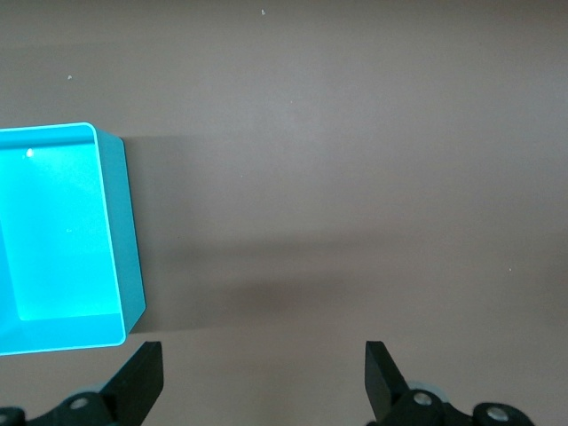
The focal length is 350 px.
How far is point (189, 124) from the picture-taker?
0.541m

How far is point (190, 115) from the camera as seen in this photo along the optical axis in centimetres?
53.9

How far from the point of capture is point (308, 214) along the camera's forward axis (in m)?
0.566

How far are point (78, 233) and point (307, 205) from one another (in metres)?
0.380

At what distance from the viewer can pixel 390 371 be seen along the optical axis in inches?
4.76

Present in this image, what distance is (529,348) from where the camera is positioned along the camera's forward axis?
60.9cm

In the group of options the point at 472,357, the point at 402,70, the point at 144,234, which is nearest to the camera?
the point at 402,70

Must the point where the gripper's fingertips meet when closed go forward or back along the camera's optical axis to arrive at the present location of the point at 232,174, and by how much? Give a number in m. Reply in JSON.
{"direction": "forward", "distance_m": 0.390}

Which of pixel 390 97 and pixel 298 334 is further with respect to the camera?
pixel 298 334

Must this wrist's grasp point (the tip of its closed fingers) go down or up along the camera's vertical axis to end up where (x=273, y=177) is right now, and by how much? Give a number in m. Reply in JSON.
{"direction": "up", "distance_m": 0.125}

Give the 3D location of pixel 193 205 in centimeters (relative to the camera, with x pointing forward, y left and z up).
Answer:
(56.2, 15.2, 1.9)

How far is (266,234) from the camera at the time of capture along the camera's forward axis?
0.571 m

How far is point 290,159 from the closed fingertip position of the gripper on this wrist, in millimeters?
418

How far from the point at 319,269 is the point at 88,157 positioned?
417 mm

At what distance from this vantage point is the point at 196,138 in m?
0.544

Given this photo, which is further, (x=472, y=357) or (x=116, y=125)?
(x=472, y=357)

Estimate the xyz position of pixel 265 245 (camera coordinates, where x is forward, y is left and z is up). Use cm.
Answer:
(57.4, 3.5, -4.8)

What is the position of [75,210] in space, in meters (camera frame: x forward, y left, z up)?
(0.557, 0.344, 0.010)

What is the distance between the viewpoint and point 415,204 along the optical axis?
56.6cm

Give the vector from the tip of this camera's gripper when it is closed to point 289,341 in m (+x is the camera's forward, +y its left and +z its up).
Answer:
(0.436, -0.016, -0.155)

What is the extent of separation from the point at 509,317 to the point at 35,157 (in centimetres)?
84.0

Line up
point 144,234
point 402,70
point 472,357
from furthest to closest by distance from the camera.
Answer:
point 472,357, point 144,234, point 402,70

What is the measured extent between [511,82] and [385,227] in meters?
0.300

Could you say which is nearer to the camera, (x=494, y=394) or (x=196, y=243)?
(x=196, y=243)

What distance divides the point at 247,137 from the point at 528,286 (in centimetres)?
54.3

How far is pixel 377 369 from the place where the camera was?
0.127m

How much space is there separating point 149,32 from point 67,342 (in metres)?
0.481
